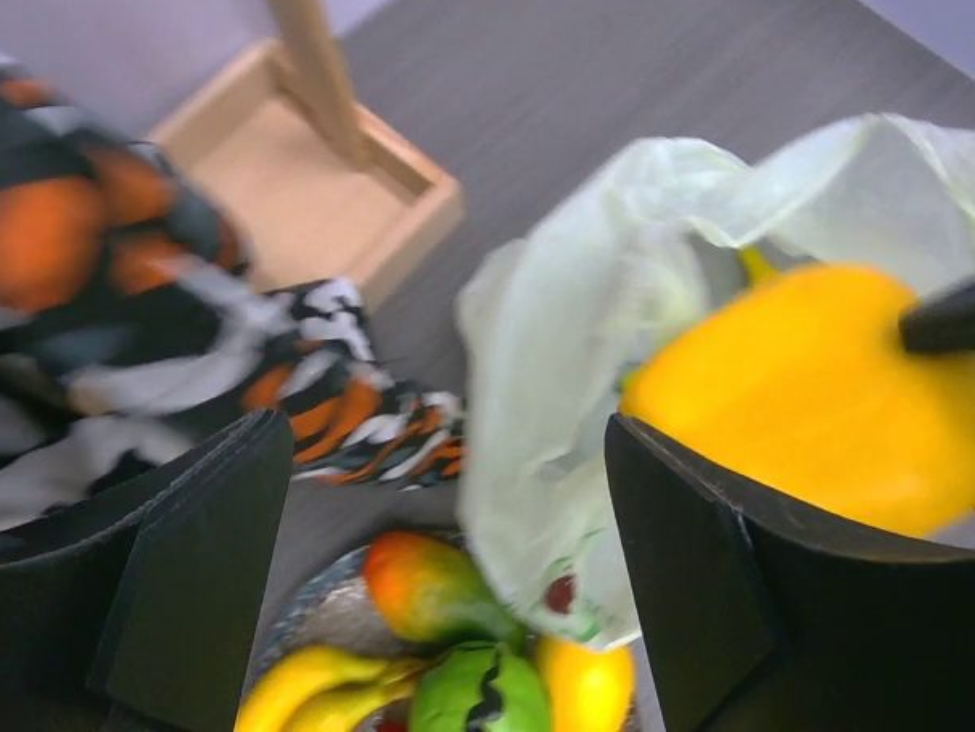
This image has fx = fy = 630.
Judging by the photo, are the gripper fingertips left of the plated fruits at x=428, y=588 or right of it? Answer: Right
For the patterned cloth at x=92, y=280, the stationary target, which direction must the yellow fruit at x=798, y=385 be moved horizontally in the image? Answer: Left
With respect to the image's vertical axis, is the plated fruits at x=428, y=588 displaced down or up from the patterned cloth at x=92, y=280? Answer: Down
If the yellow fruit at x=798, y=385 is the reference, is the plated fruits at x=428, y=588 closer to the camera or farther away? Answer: Farther
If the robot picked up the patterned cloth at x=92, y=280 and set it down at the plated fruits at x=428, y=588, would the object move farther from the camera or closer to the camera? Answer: Farther
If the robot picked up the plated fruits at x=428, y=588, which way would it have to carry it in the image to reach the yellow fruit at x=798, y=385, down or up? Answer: Up
